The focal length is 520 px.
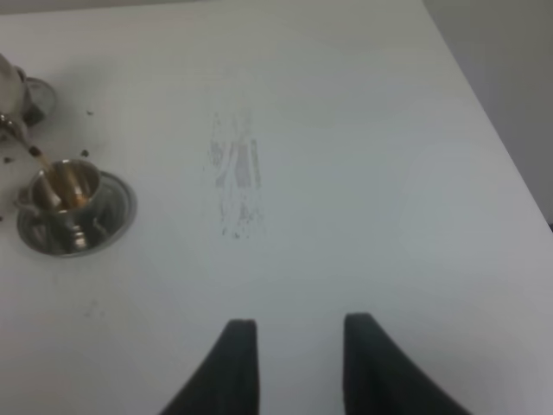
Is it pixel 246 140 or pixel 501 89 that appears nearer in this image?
pixel 246 140

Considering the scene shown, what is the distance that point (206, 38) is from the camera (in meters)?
0.65

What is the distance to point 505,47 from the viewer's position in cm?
73.0

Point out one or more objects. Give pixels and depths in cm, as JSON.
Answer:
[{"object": "spout", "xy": [15, 130], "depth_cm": 52.3}]

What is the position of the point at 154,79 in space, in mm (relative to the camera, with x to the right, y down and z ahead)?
(-136, -149, 592)

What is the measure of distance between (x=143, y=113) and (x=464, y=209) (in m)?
0.34

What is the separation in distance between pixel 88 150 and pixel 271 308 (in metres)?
0.25

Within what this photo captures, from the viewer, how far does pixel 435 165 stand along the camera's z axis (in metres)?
0.51

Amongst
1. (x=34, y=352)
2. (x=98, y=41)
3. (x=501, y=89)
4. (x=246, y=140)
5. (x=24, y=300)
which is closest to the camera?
(x=34, y=352)

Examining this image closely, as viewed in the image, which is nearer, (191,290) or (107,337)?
(107,337)

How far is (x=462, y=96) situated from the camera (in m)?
0.58

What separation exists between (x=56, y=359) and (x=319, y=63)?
0.42 meters

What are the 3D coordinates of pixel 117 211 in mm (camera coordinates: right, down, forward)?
(-138, 0, 456)

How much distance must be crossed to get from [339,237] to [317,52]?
0.28m

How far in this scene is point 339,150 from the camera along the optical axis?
52.3 centimetres

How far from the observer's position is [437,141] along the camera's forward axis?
1.748 feet

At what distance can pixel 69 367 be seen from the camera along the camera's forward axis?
0.38 metres

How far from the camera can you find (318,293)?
0.42 metres
